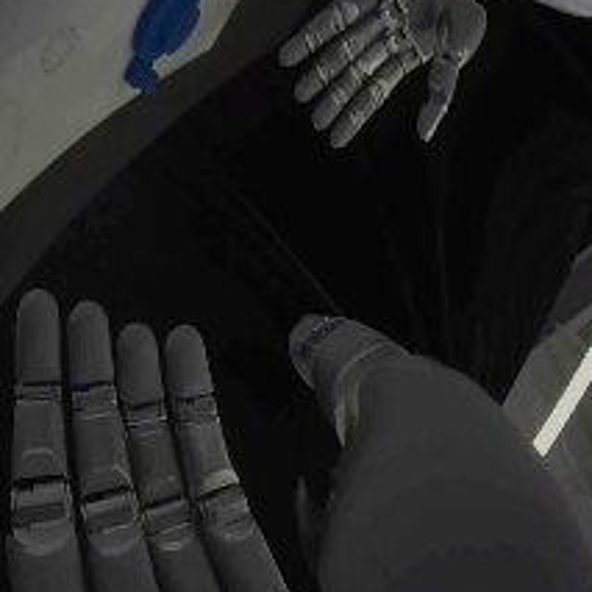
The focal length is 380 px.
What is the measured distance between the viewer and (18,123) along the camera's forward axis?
0.139 meters

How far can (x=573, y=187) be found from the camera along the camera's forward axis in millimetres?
1077

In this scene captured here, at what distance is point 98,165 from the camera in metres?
0.275

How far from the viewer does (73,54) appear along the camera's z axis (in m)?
0.146

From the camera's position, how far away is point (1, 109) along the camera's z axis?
0.393 ft

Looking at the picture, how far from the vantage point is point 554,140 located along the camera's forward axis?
97.6 cm

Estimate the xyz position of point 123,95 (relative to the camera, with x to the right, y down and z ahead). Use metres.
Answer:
(-0.115, -0.114, 0.234)

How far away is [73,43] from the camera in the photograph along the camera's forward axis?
140 millimetres

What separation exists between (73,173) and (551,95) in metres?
1.171

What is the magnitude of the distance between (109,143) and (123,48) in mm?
96

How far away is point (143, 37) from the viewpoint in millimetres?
190

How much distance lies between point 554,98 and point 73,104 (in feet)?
3.883

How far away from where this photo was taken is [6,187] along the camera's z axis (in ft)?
0.526

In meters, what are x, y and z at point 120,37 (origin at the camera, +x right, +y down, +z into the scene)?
(-0.090, -0.114, 0.175)

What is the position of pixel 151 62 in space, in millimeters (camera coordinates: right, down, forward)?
(-90, -122, 219)
